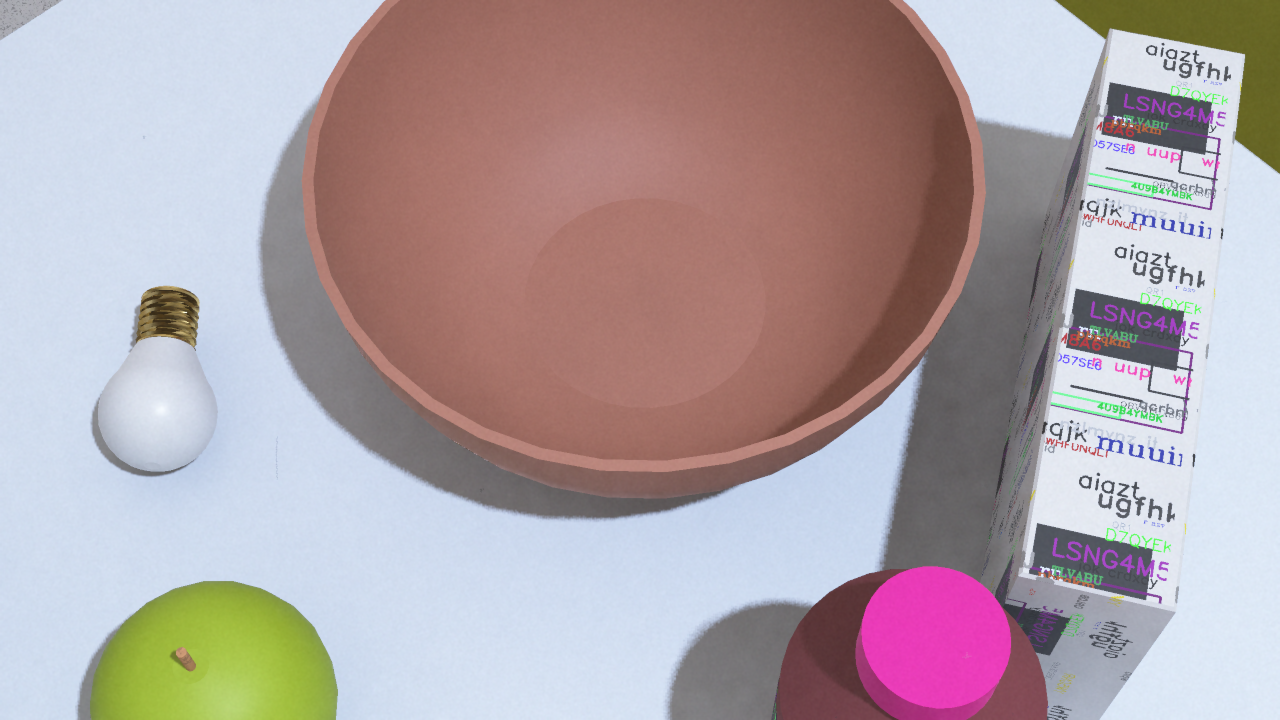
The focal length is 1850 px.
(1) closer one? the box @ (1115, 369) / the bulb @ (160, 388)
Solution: box
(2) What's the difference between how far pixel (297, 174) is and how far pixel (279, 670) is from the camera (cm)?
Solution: 12.7
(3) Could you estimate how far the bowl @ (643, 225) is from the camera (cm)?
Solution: 55.8
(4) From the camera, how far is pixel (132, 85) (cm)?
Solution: 58.8
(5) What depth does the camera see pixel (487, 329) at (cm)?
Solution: 53.7
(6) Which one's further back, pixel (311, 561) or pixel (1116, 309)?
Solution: pixel (311, 561)
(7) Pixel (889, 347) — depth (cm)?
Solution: 50.0
